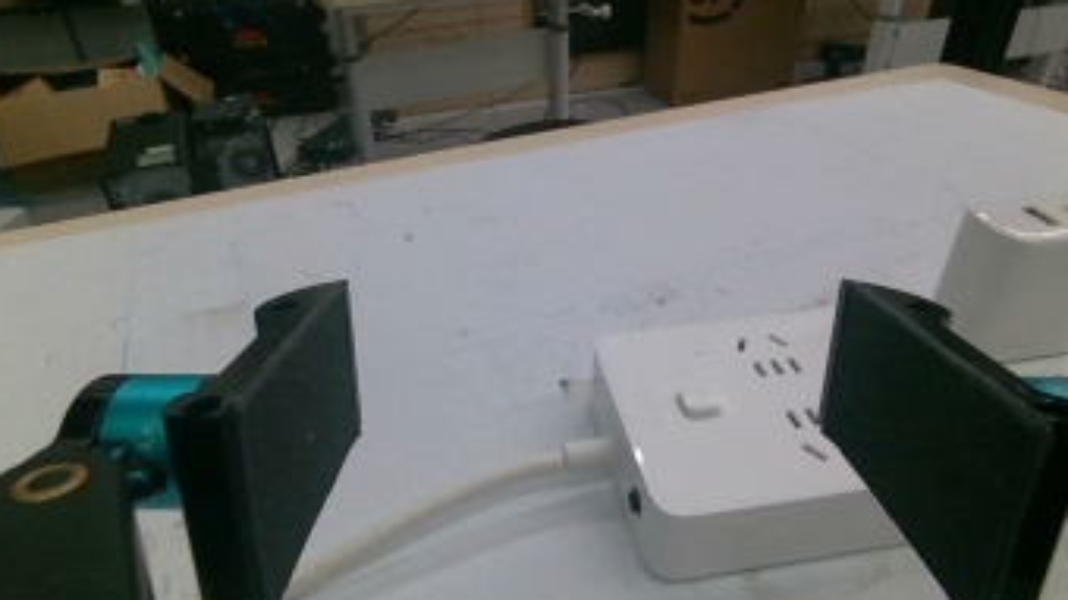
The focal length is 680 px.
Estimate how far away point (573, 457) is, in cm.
22.4
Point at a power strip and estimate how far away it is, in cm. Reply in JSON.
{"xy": [746, 497], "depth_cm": 19.1}
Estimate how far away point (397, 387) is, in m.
0.281
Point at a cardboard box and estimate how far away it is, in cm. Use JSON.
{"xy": [727, 7], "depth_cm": 248.0}
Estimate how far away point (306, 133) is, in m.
2.474
